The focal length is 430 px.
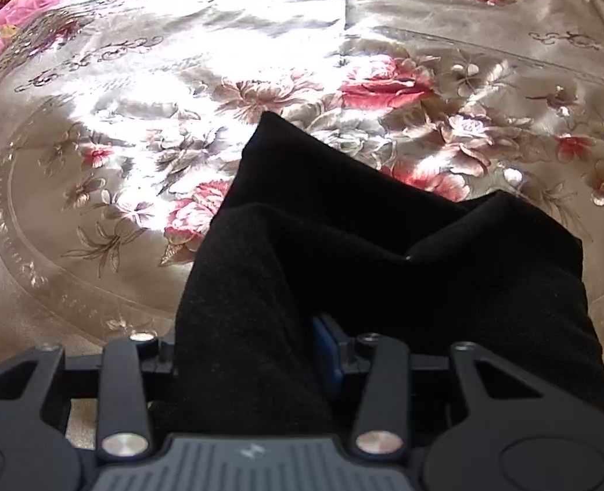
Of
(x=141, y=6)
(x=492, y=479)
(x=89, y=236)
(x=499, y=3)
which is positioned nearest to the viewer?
(x=492, y=479)

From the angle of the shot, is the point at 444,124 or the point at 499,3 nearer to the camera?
the point at 444,124

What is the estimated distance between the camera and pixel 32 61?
0.51 meters

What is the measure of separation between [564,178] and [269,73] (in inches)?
11.13

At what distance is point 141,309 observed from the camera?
24.8cm

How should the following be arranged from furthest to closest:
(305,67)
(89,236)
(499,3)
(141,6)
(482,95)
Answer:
1. (141,6)
2. (499,3)
3. (305,67)
4. (482,95)
5. (89,236)

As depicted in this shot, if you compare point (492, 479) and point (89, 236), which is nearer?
point (492, 479)

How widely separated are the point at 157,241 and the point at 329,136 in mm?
155

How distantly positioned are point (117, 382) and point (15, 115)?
1.602ft

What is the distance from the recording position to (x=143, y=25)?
0.53m

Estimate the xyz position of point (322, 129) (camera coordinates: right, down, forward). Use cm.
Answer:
(1.7, -9.3, 34.0)

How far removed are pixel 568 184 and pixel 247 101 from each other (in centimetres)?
27.6

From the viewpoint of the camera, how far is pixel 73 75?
453mm

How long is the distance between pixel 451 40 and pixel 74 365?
45.4 centimetres

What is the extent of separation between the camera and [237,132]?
0.34m

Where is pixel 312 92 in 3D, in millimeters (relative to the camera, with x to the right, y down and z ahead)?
(11, -135, 370)

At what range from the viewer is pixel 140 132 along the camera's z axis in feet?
1.18

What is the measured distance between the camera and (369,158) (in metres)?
0.31

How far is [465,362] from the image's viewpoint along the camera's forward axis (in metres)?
0.08

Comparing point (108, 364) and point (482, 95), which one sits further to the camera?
point (482, 95)

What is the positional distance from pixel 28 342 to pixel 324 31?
0.42m

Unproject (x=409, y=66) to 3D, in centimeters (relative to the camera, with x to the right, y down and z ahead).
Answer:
(10.6, -16.6, 37.8)

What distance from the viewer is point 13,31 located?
718mm
